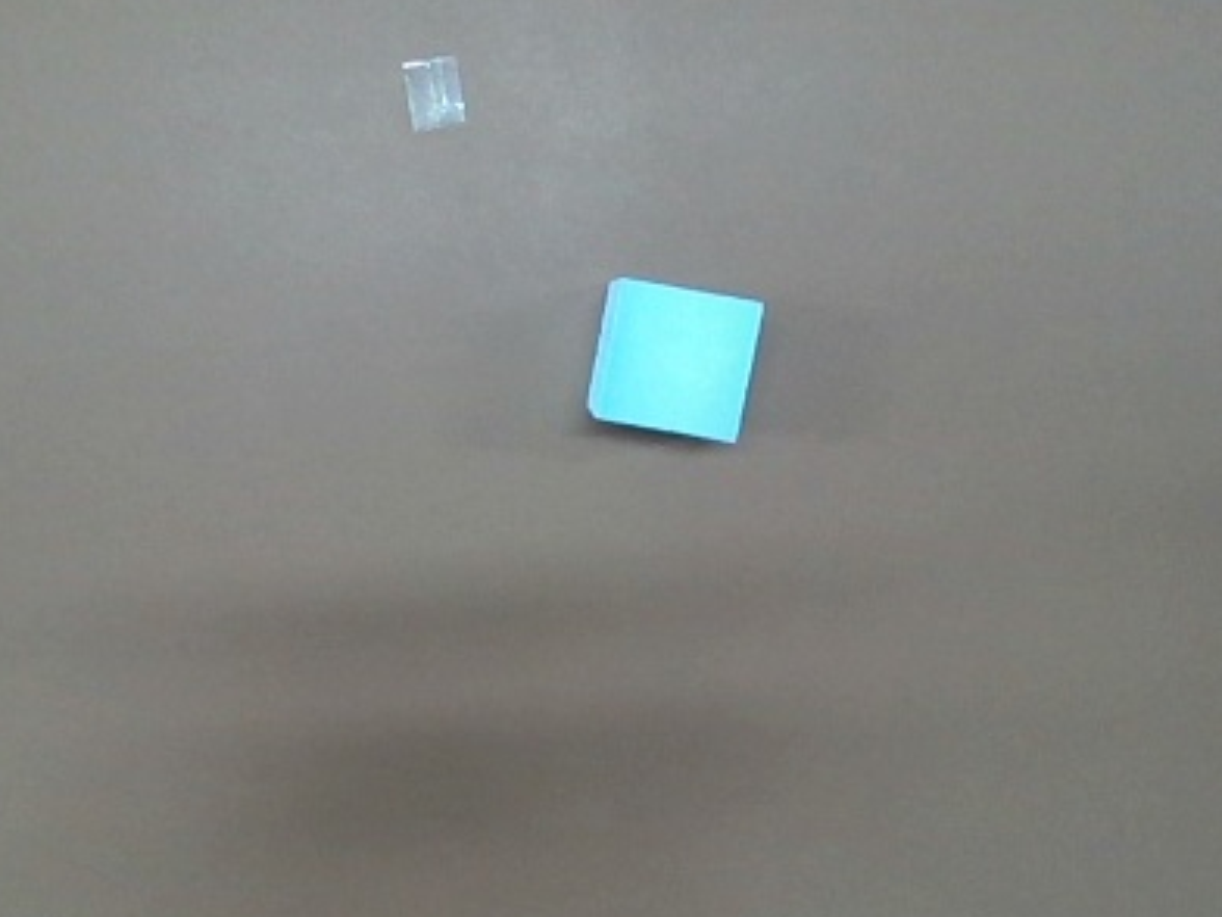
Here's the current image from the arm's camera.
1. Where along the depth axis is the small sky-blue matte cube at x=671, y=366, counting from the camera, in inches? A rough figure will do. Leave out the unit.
21
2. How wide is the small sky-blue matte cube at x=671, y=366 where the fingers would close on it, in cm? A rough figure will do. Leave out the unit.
7
